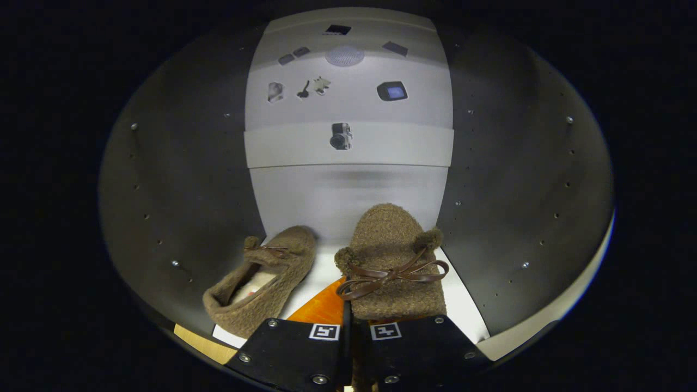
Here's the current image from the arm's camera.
Operator: The point at (255, 160) closer than the point at (249, 286)? Format: JSON
Robot: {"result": false}
Operator: The point at (347, 125) is how far from the camera? [inches] Format: JSON
Robot: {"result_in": 10.1}
Operator: What's the 3D distance the point at (255, 160) to the point at (231, 277)? [inches] Format: JSON
Robot: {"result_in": 8.7}
Operator: Can you tell how far the point at (280, 195) is from the camera? [inches] Format: JSON
Robot: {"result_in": 11.9}
Operator: What's farther from the viewpoint: the point at (422, 115) or the point at (251, 177)? Format: JSON
Robot: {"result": "point at (251, 177)"}
Operator: The point at (231, 277) — depth? [inches] Format: JSON
Robot: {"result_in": 6.4}
Operator: Not the pixel distance, the real one: how far is the point at (280, 195) from the point at (249, 286)? [inches] Format: JSON
Robot: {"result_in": 7.4}
